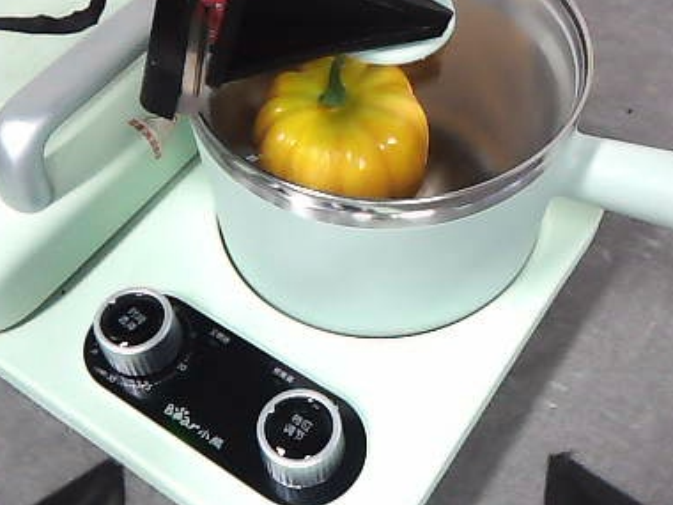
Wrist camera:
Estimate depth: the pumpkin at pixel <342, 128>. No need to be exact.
Roughly 35 cm from the viewpoint.

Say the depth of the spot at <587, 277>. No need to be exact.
It's 43 cm away.

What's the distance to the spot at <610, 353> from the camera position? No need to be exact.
40 cm.

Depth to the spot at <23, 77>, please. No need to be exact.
That's 39 cm.

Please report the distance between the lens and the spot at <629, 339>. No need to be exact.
The spot at <629, 339> sits about 40 cm away.

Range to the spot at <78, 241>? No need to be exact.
It's roughly 36 cm from the lens.

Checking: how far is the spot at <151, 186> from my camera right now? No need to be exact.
Approximately 39 cm.

